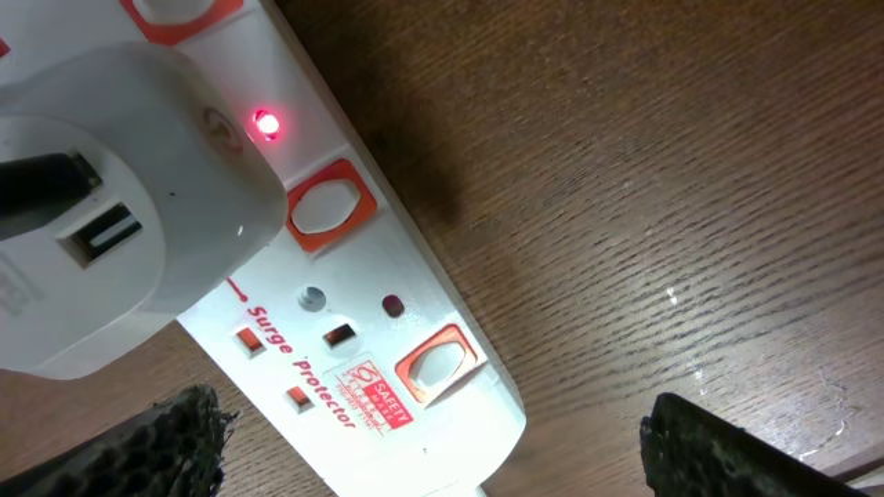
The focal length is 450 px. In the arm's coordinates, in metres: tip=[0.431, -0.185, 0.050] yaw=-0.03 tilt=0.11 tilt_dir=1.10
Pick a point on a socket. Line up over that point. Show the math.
Socket: at (413, 318)
Going straight down, the gripper lands at: (432, 335)
Gap right in the picture ~ -0.005 m
Gap up in the picture ~ 0.006 m
Picture right, in the arm's axes = (cos(yaw), sin(yaw)) = (cos(-0.03), sin(-0.03)) = (1.000, -0.030)
Picture up, in the arm's axes = (-sin(yaw), cos(yaw)) = (0.030, 1.000)
Move = gap right * picture right + gap up * picture up = -0.005 * (1.000, -0.030) + 0.006 * (0.030, 1.000) = (-0.005, 0.006) m
Goal = tip + move = (0.431, -0.185) + (-0.005, 0.006) = (0.426, -0.179) m
Length of the move = sqrt((-0.005)**2 + 0.006**2) = 0.008 m
Lined up already (within 0.02 m)? 0.008 < 0.02, so yes
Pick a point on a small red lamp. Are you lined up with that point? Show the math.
Small red lamp: at (265, 124)
Going straight down, the gripper lands at: (432, 335)
Gap right in the picture ~ -0.039 m
Gap up in the picture ~ 0.057 m
Picture right, in the arm's axes = (cos(yaw), sin(yaw)) = (cos(-0.03), sin(-0.03)) = (1.000, -0.030)
Picture up, in the arm's axes = (-sin(yaw), cos(yaw)) = (0.030, 1.000)
Move = gap right * picture right + gap up * picture up = -0.039 * (1.000, -0.030) + 0.057 * (0.030, 1.000) = (-0.037, 0.058) m
Goal = tip + move = (0.431, -0.185) + (-0.037, 0.058) = (0.394, -0.127) m
Length of the move = sqrt((-0.037)**2 + 0.058**2) = 0.069 m
Lined up (within 0.02 m)? 0.069 >= 0.02, so no
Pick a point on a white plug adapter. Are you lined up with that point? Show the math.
White plug adapter: at (95, 236)
Going straight down, the gripper lands at: (432, 335)
Gap right in the picture ~ -0.058 m
Gap up in the picture ~ 0.040 m
Picture right, in the arm's axes = (cos(yaw), sin(yaw)) = (cos(-0.03), sin(-0.03)) = (1.000, -0.030)
Picture up, in the arm's axes = (-sin(yaw), cos(yaw)) = (0.030, 1.000)
Move = gap right * picture right + gap up * picture up = -0.058 * (1.000, -0.030) + 0.040 * (0.030, 1.000) = (-0.057, 0.042) m
Goal = tip + move = (0.431, -0.185) + (-0.057, 0.042) = (0.374, -0.143) m
Length of the move = sqrt((-0.057)**2 + 0.042**2) = 0.071 m
Lined up (within 0.02 m)? 0.071 >= 0.02, so no
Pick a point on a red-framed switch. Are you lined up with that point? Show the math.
Red-framed switch: at (325, 207)
Going straight down, the gripper lands at: (432, 335)
Gap right in the picture ~ -0.026 m
Gap up in the picture ~ 0.037 m
Picture right, in the arm's axes = (cos(yaw), sin(yaw)) = (cos(-0.03), sin(-0.03)) = (1.000, -0.030)
Picture up, in the arm's axes = (-sin(yaw), cos(yaw)) = (0.030, 1.000)
Move = gap right * picture right + gap up * picture up = -0.026 * (1.000, -0.030) + 0.037 * (0.030, 1.000) = (-0.025, 0.038) m
Goal = tip + move = (0.431, -0.185) + (-0.025, 0.038) = (0.406, -0.147) m
Length of the move = sqrt((-0.025)**2 + 0.038**2) = 0.045 m
Lined up (within 0.02 m)? 0.045 >= 0.02, so no
